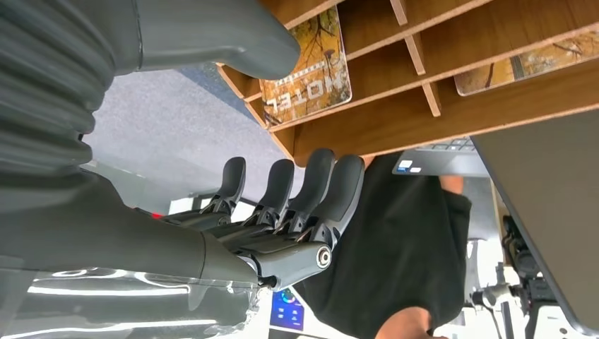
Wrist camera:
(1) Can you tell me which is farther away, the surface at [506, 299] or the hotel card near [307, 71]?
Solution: My answer is the surface at [506, 299].
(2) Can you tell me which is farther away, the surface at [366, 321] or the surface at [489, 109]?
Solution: My answer is the surface at [366, 321].
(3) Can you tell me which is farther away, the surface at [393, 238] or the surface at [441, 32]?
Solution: My answer is the surface at [393, 238].
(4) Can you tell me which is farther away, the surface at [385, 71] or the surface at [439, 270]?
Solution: My answer is the surface at [439, 270].
